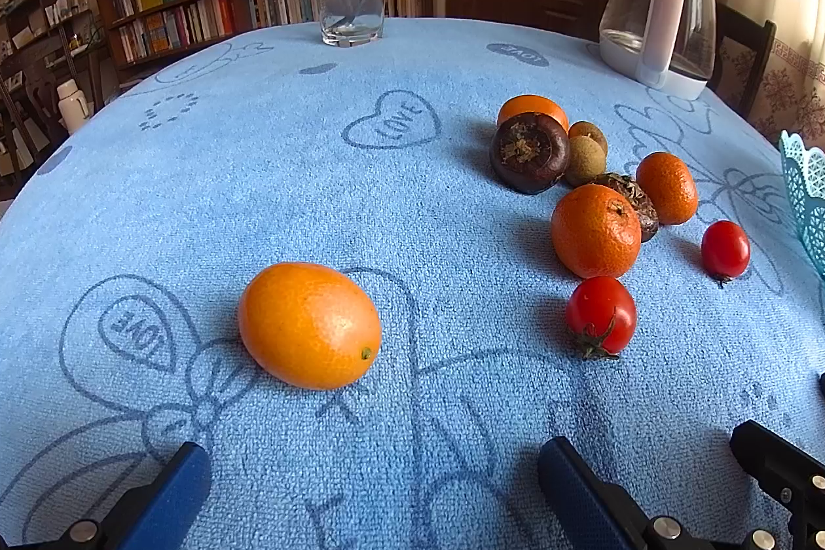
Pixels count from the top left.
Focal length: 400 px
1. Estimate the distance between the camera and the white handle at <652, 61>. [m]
From the viewpoint of this photo, the white handle at <652, 61> is 0.269 m away.
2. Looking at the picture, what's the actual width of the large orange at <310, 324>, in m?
The estimated width of the large orange at <310, 324> is 0.042 m.
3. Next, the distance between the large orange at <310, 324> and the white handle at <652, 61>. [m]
Straight-line distance, the large orange at <310, 324> to the white handle at <652, 61>: 0.439 m.
